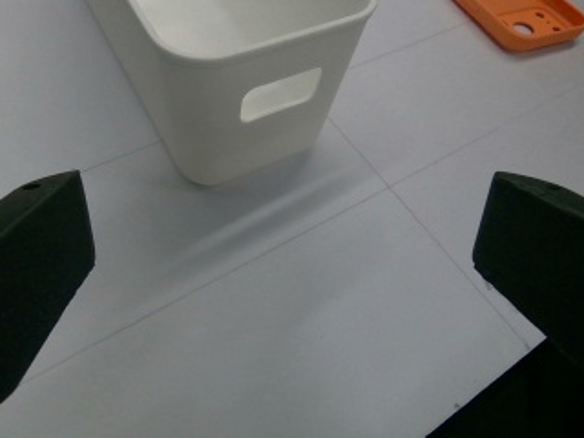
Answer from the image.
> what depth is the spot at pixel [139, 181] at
8.5 inches
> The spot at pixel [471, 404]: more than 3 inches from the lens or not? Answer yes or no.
yes
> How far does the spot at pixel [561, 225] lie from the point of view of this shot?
2.8 inches
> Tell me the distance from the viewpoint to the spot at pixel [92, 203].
8.0 inches
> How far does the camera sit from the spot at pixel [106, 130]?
9.0 inches
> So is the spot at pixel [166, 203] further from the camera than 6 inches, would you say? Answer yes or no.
yes
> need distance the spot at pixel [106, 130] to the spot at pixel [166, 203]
2.5 inches
